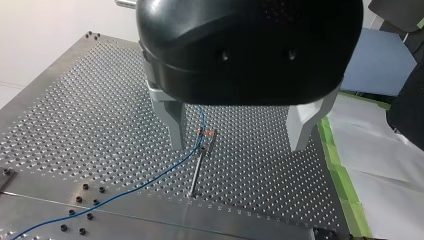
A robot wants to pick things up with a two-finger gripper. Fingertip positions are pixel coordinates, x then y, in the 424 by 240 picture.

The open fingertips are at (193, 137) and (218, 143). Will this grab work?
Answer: Yes

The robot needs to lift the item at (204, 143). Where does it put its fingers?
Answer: [[191, 139], [219, 146]]

